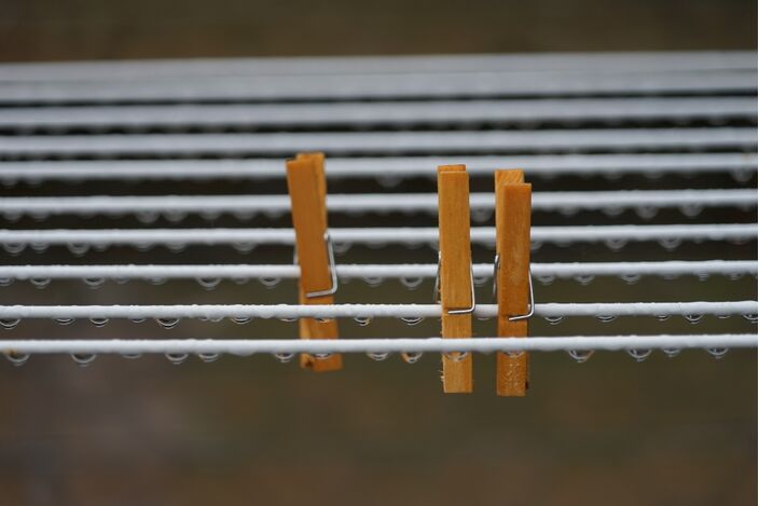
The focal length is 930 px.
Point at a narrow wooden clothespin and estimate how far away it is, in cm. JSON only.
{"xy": [456, 273], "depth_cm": 29.1}
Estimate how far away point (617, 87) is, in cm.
43.2
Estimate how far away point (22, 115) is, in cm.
43.4
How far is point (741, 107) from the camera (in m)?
0.42
